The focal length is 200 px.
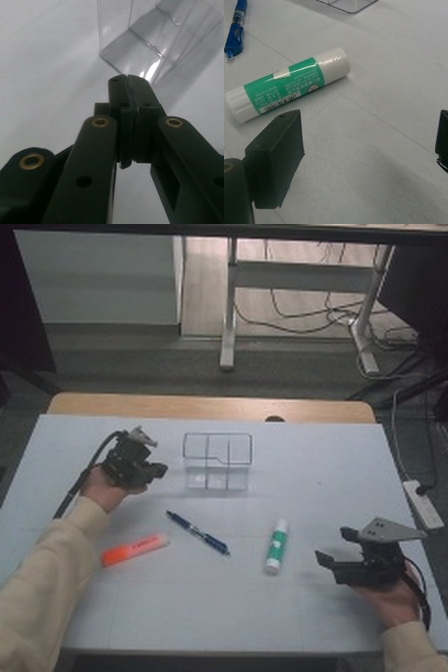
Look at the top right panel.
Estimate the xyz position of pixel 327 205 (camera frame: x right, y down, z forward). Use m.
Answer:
(-0.005, 0.055, 0.121)

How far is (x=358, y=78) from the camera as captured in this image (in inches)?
7.20

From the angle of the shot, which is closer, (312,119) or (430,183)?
(430,183)

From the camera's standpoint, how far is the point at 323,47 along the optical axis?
0.707ft

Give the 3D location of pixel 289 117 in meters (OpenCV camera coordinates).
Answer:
(-0.020, 0.002, 0.093)

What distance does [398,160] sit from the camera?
0.133 metres

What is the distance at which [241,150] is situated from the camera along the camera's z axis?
0.150 meters

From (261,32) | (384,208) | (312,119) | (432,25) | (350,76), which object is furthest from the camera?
(261,32)

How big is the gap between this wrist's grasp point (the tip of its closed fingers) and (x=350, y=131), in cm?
4.0

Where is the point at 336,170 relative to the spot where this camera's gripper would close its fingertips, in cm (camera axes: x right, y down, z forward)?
(-1.7, 3.2, 2.2)

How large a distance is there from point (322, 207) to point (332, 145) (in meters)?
0.041

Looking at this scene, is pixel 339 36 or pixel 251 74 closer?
pixel 251 74

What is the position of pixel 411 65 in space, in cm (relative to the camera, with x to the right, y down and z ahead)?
(7.1, -4.4, 18.7)

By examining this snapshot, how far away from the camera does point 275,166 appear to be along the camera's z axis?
0.071 m

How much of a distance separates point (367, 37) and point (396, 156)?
141 millimetres

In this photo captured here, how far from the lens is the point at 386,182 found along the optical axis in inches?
4.93

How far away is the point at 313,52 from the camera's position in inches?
8.37

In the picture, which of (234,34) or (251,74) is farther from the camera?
(234,34)

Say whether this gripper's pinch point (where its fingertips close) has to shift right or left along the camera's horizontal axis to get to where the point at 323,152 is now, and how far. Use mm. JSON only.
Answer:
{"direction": "left", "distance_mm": 26}

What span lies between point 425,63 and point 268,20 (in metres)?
0.199

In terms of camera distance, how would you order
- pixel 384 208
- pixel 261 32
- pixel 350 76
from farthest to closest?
pixel 261 32 > pixel 350 76 > pixel 384 208

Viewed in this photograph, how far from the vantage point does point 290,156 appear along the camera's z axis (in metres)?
0.086

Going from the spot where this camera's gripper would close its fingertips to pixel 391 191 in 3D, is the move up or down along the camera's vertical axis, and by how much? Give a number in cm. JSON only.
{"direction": "down", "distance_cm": 4.2}

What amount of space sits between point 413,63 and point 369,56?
1.69 inches

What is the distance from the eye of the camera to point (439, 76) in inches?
6.87

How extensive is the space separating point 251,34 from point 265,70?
73 millimetres

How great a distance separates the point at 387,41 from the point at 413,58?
0.118ft
